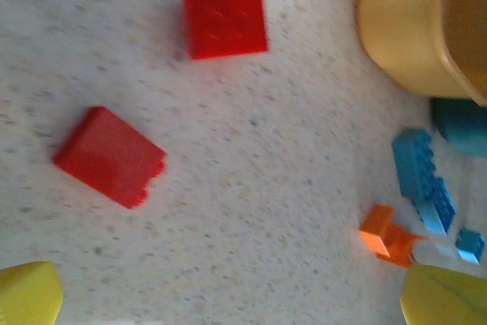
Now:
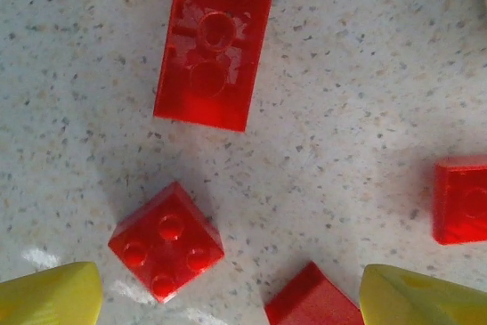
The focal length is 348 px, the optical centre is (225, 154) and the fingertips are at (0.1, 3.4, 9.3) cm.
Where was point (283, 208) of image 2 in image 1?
[46, 50]
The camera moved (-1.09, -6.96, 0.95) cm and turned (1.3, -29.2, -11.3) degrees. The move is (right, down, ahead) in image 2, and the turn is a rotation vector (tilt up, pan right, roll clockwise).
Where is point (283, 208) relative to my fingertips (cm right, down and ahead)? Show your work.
Same point in image 1: (46, 50)
Lens distortion: small
With the camera's turn undone = (46, 50) rotated by (-1.3, 29.2, 11.3) degrees = (256, 55)
Disparity in y = 55 − 208 = -153 px
Pixels from centre = 55 − 154 = -99 px
Depth = (focal length × move down − pixels from centre × move ahead) ÷ disparity = (348 × (-6.96) − (-99) × 0.95) ÷ (-153) = (-2422.08 − (-94.05)) ÷ (-153) = -2328.03 ÷ (-153) = 15.2 cm
Right of the camera = (x − centre x) × depth ÷ focal length = (283 − 225) × 15.2 ÷ 348 = 2.5 cm
Down from the camera = (y − centre y) × depth ÷ focal length = (208 − 154) × 15.2 ÷ 348 = 2.4 cm
From the fingertips = (right, down, depth) − fingertips = (2.5, 2.4, 15.2) − (0.1, 3.4, 9.3) = (2.4, -1.0, 5.9) cm
Would the fingertips close on that exact spot? no
